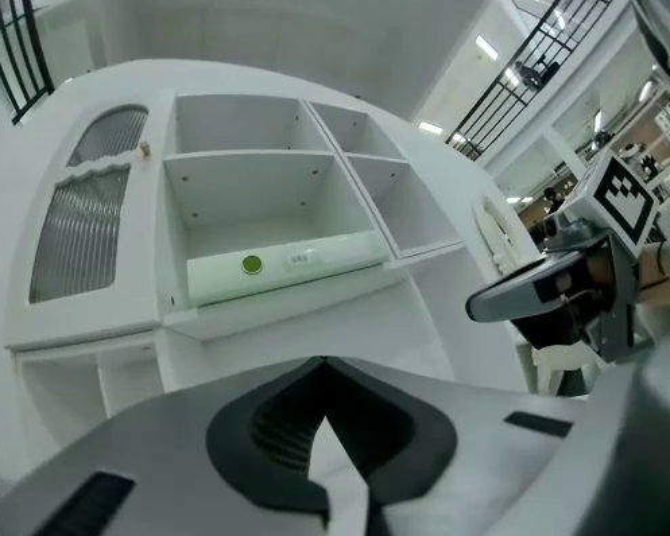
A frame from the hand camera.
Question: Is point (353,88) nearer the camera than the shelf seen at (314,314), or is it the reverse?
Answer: the shelf seen at (314,314)

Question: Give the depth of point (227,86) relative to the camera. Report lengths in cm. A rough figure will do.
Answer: 88 centimetres

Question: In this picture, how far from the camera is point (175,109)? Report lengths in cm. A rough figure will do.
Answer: 38 centimetres

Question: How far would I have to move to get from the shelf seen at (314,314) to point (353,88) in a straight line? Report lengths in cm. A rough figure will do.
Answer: 523 centimetres

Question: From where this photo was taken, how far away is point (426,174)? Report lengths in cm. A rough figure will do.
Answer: 115 centimetres

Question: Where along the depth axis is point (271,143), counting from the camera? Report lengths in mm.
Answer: 666 millimetres

